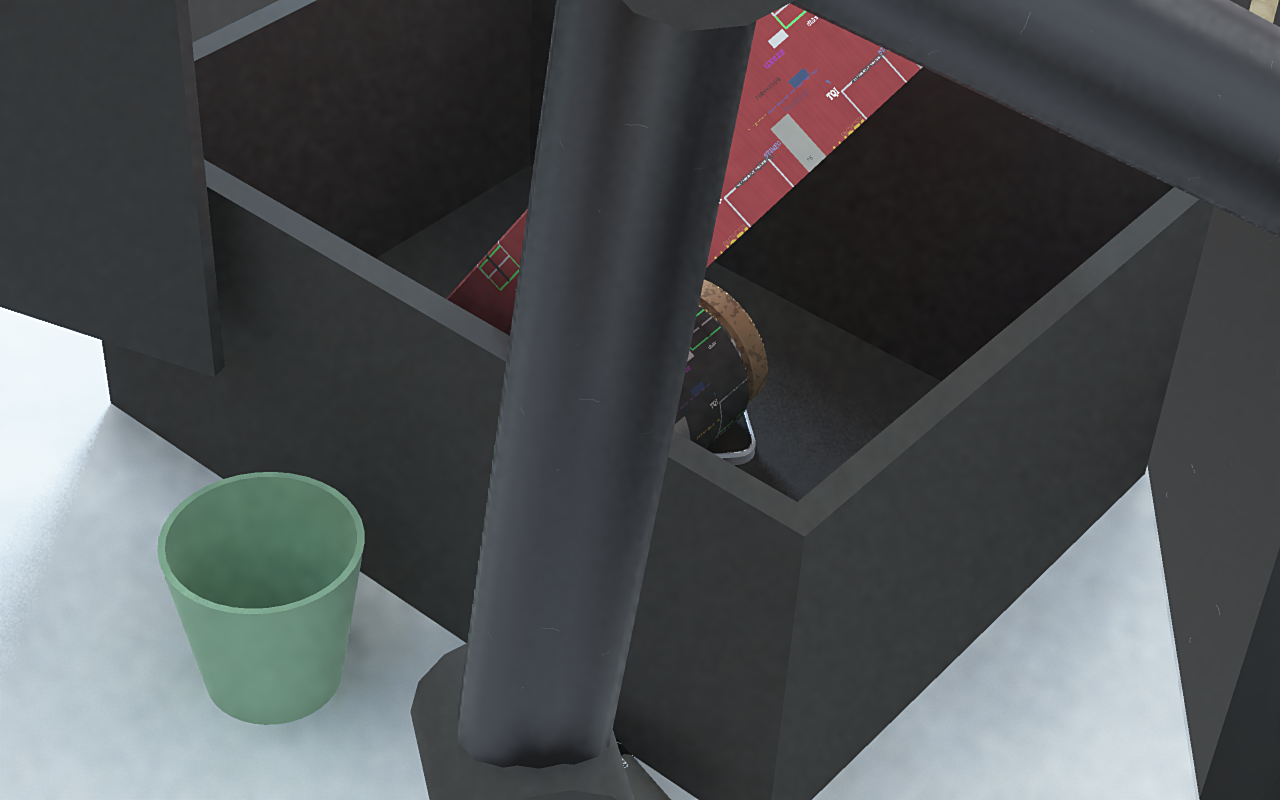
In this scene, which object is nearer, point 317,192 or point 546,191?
point 546,191

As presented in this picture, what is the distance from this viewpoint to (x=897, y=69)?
2.863ft

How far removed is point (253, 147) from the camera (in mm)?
1047

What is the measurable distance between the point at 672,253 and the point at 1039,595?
1.715ft

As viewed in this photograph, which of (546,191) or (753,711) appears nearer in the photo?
(546,191)

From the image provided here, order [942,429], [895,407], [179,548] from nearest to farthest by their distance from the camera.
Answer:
[942,429] → [179,548] → [895,407]

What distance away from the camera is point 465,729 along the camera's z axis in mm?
632

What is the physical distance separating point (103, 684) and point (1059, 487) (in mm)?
420

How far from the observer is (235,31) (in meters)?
1.01

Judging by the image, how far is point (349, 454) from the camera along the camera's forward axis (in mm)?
945

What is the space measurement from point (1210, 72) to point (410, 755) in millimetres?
509

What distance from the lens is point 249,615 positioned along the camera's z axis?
857mm

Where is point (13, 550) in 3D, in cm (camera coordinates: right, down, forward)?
(-28.0, 6.7, 98.8)

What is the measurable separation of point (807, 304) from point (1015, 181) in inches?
6.45

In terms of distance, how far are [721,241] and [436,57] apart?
1.157 ft

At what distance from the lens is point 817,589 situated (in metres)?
0.80

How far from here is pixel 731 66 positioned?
0.49m

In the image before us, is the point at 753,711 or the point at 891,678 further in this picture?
the point at 891,678

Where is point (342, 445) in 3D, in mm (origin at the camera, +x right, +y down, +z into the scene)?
(-127, 19, 945)

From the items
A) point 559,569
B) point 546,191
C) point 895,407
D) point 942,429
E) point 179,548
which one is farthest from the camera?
point 895,407

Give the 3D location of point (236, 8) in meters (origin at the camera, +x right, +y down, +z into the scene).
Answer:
(-0.476, -0.462, 2.603)

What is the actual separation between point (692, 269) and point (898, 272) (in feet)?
1.88

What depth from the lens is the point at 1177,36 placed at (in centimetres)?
50.4
